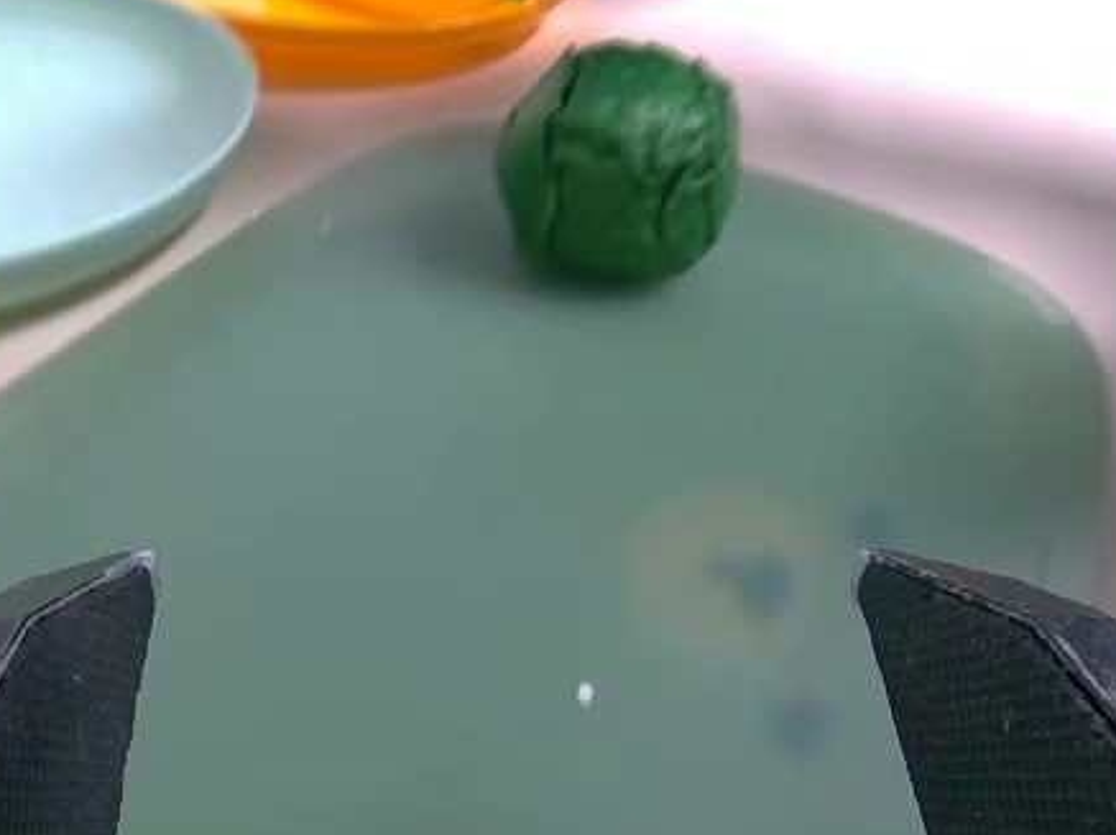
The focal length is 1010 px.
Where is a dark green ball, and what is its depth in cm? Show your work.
Position in the image: (616, 151)
Endpoints: (496, 153), (738, 170)
Apparent size = sqrt((738 - 496)**2 + (170 - 153)**2) = 243 px
Physical size ~ 5.8 cm
Distance from the camera = focal length * physical size / apparent size = 1010 * 5.8 / 243 = 24.1 cm
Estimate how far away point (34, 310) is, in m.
0.245
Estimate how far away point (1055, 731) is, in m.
0.070
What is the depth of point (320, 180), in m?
0.293
